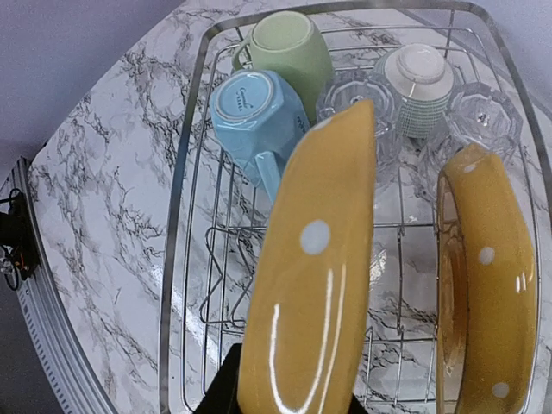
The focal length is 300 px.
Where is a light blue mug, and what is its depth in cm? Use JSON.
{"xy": [260, 118], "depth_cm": 20.3}
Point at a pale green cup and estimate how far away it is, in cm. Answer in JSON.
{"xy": [286, 45], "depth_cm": 22.6}
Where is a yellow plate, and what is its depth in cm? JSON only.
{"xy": [302, 351], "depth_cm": 5.3}
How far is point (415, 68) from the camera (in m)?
0.24
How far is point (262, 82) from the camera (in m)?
0.21
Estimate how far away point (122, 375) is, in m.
0.33
